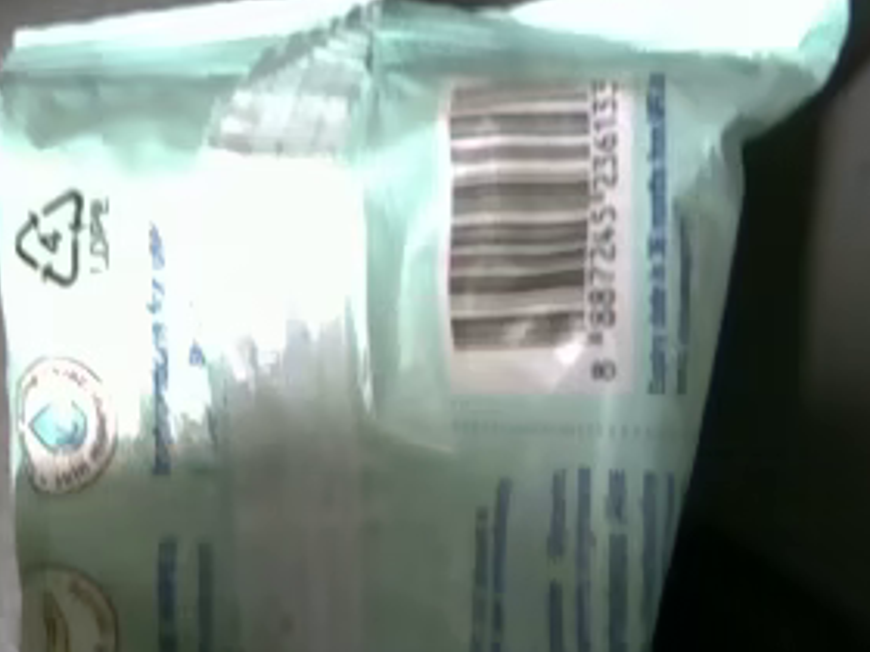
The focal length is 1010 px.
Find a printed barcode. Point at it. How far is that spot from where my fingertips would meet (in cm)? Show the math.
Where the fingertips would meet: at (298, 567), depth ~ 9.5 cm
Printed barcode: at (520, 128), depth ~ 7.8 cm
Ahead = object depth - fingertip depth = 7.8 - 9.5 = -1.7 cm
Right of the fingertips ~ 1.7 cm
Down from the fingertips ~ -4.0 cm
Straight-line distance = sqrt(ahead**2 + right**2 + down**2) = sqrt((-1.7)**2 + 1.7**2 + (-4.0)**2) = 4.7 cm
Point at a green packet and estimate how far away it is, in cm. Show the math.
Location: (368, 203)
Edge pixels: (13, 388), (711, 352)
Size in the image = sqrt((711 - 13)**2 + (388 - 352)**2) = 699 px
Actual size ~ 6.0 cm
Distance from the camera = focal length * actual size / size in the image = 1010 * 6.0 / 699 = 8.7 cm
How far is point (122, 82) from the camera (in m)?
0.097
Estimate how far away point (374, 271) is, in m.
0.080
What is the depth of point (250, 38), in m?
0.097
